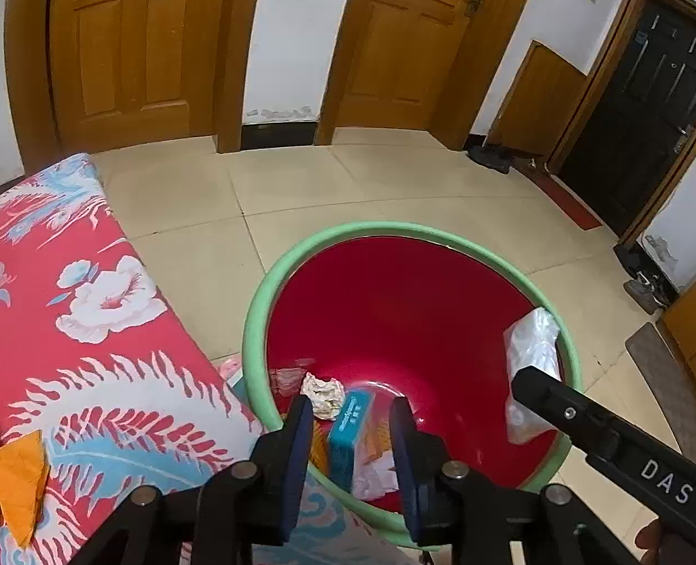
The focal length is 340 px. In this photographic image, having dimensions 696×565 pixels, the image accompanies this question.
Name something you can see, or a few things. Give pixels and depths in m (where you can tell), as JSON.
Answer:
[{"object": "table", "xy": [99, 384], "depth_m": 0.128}, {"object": "crumpled paper", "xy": [324, 393], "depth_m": 0.396}, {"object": "red basin", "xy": [309, 266], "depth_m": 0.251}, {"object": "plastic bag", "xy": [532, 351], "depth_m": 0.159}, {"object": "floor", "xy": [305, 196], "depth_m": 1.241}, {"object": "teal box", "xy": [346, 434]}]

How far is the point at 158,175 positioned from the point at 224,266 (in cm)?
61.0

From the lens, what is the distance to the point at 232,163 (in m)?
1.310

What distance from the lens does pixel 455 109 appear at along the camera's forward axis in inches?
70.80

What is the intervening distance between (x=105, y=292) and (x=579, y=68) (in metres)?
2.718

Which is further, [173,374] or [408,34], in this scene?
[408,34]

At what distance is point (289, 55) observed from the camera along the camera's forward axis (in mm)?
1143

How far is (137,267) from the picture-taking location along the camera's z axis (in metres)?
0.181

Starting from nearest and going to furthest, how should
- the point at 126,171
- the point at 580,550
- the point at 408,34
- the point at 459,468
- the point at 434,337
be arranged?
the point at 580,550 < the point at 459,468 < the point at 434,337 < the point at 126,171 < the point at 408,34

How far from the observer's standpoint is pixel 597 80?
5.316 feet

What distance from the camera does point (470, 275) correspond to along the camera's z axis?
0.999 ft

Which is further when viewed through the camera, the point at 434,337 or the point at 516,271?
the point at 434,337

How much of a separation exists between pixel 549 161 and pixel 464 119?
95.1cm

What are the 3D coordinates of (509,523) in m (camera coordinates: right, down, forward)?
(0.037, 0.054, 0.057)

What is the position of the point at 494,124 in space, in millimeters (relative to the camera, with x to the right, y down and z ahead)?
(917, -1031, 1873)

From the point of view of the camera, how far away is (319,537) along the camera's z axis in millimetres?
107

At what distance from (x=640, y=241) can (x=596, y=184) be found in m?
0.595

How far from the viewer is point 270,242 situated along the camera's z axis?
104.1cm
